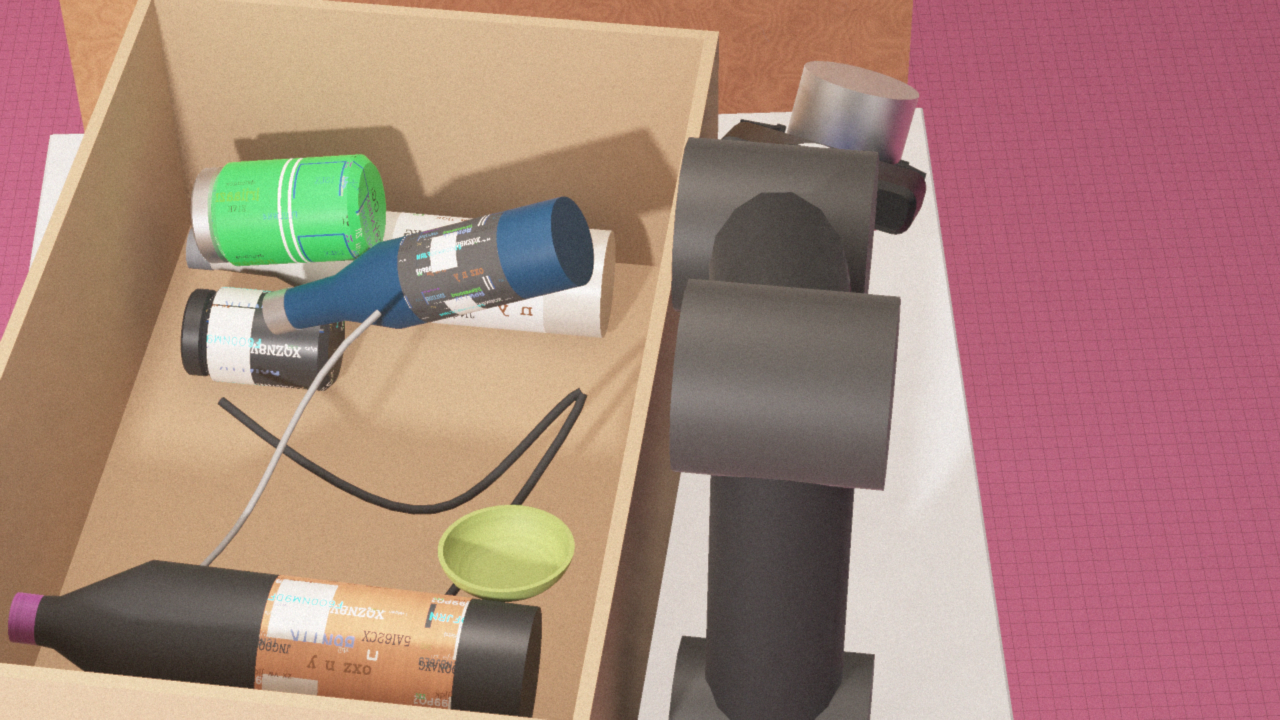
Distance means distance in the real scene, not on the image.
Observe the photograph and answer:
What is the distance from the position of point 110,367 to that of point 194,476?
0.307 feet

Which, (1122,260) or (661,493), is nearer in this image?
(661,493)

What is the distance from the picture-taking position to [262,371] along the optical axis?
2085 millimetres

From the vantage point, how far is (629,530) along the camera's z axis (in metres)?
1.762

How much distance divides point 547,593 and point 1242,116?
149.7 cm

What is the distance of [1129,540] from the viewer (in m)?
2.825

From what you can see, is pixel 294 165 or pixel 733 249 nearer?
pixel 733 249

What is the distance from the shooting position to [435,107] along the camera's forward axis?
212.2 centimetres

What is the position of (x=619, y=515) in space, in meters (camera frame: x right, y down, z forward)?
(-0.012, 0.090, 1.745)

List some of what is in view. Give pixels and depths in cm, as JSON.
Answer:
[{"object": "bowl", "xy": [506, 552], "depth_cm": 183.9}]

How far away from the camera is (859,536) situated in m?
2.023

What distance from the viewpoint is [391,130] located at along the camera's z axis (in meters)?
2.143

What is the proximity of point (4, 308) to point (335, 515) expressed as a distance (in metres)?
1.123

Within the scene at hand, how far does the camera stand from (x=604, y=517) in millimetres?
2033

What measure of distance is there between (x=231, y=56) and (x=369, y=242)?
0.170 m

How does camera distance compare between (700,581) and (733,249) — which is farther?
(700,581)

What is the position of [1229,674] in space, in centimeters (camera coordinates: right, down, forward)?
(52.8, 28.2, 271.3)

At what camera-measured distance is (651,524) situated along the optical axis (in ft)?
6.202
